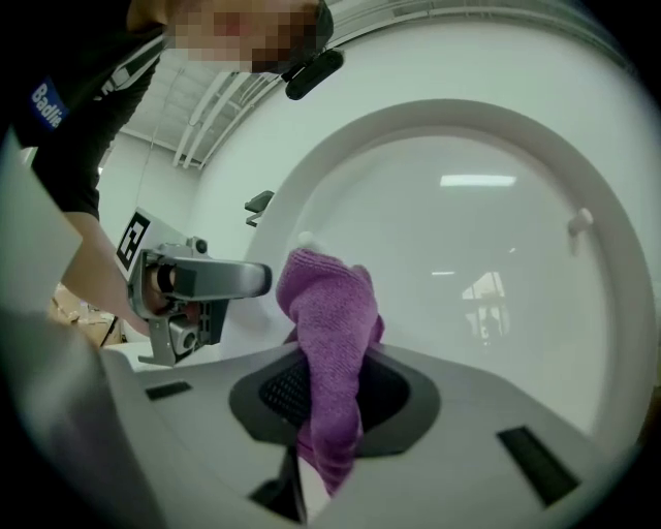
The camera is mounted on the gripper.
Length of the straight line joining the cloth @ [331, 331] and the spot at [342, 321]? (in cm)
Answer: about 0.8 cm
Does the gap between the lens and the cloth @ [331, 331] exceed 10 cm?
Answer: no
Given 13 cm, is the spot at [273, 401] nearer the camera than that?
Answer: yes
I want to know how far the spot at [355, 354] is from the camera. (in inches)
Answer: about 3.1 in
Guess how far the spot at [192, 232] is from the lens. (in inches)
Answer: about 56.6 in
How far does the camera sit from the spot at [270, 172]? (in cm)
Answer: about 67.8 cm
